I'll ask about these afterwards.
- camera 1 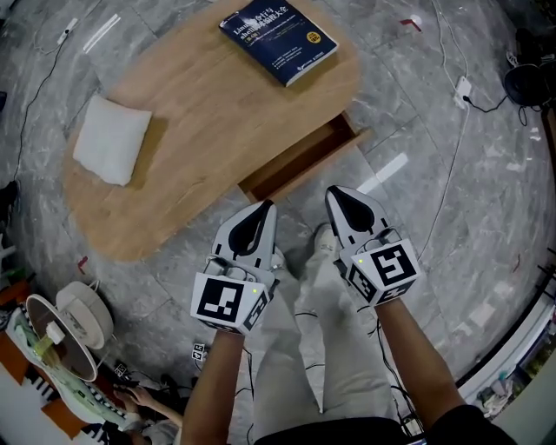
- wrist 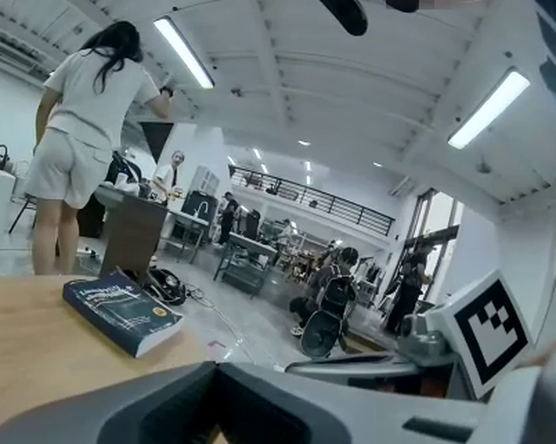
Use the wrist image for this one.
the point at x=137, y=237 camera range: 4.1 feet
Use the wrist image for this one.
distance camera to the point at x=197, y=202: 11.8 feet
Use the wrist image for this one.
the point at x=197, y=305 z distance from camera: 5.6 feet
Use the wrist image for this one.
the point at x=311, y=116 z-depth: 10.7 feet
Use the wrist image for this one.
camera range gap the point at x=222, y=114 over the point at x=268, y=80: 3.9 feet
